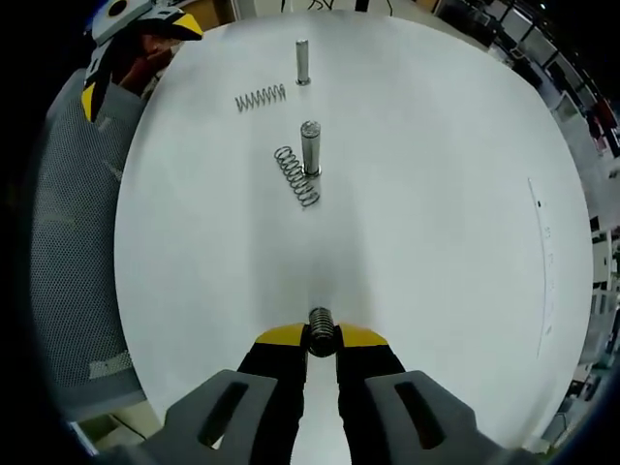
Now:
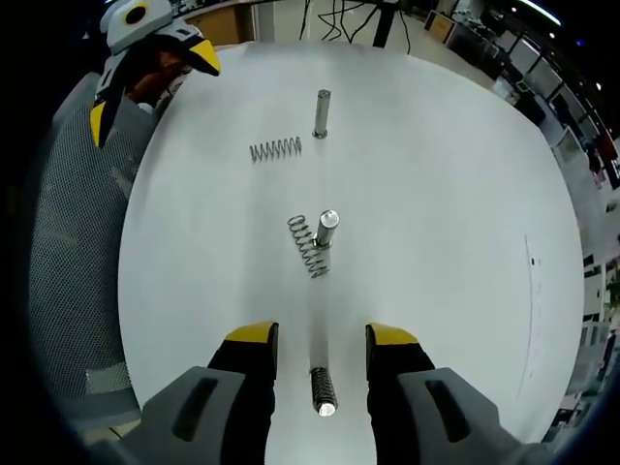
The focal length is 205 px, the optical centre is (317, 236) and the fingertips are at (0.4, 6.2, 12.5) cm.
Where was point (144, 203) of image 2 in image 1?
[138, 170]
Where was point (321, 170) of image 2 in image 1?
[305, 110]
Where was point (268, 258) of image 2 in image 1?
[258, 192]
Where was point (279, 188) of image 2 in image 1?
[265, 129]
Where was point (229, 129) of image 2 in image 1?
[215, 90]
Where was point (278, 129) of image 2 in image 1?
[262, 81]
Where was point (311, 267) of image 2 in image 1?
[301, 196]
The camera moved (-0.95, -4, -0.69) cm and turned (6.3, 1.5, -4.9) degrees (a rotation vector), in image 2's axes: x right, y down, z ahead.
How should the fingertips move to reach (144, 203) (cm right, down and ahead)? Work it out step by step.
Match in image 1: (138, 170)
Lens distortion: too large to triangulate
Depth ≈ 17.3 cm
Right of the camera ≈ -20.1 cm
Down from the camera ≈ -3.8 cm
From the fingertips = (right, down, depth) − fingertips = (-20.1, -3.8, 17.3) − (0.4, 6.2, 12.5) = (-20.5, -10.0, 4.8) cm
Is that point where the fingertips would close? no
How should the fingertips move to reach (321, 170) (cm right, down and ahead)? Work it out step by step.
Match in image 1: (305, 110)
Lens distortion: too large to triangulate
Depth ≈ 19.4 cm
Right of the camera ≈ 0.3 cm
Down from the camera ≈ -6.6 cm
From the fingertips = (right, down, depth) − fingertips = (0.3, -6.6, 19.4) − (0.4, 6.2, 12.5) = (-0.1, -12.8, 6.9) cm
Is that point where the fingertips would close? no
